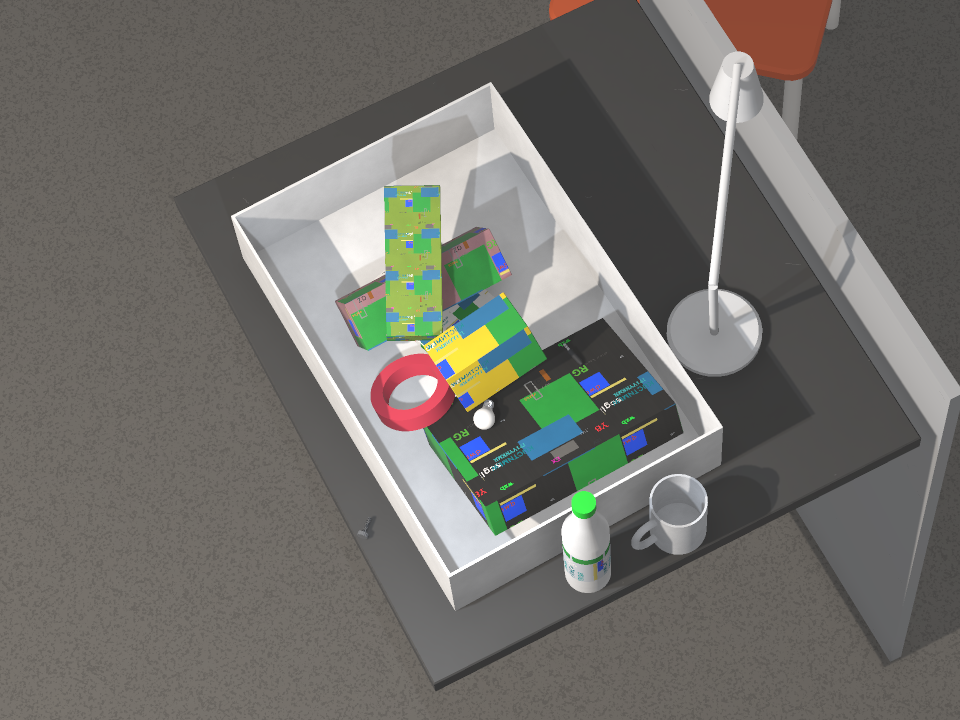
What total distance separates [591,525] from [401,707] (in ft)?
3.73

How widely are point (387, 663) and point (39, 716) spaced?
1.871ft

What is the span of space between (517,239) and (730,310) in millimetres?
312

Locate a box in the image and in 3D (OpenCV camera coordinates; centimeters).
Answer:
(556, 428), at (9.8, 8.8, 351.7)

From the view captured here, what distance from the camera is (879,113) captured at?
15.883ft

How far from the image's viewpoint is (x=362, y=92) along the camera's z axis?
4.92 meters

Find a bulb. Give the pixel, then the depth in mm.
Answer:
(485, 415), 3528 mm

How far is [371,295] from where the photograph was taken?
3623mm

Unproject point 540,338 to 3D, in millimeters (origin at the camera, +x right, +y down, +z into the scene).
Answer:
(81, -29, 3690)

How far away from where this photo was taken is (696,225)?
12.315 feet

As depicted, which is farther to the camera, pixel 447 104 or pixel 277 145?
pixel 277 145

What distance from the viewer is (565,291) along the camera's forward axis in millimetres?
3718

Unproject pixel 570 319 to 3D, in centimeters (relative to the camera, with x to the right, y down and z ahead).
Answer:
(12.2, -5.5, 370.0)

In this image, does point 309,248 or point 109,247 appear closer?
point 309,248

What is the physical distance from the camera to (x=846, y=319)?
12.351ft

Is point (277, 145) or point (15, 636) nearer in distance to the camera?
point (15, 636)

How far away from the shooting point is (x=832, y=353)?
365.8 centimetres

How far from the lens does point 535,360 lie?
353.9 centimetres

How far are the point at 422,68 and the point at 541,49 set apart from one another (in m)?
1.07
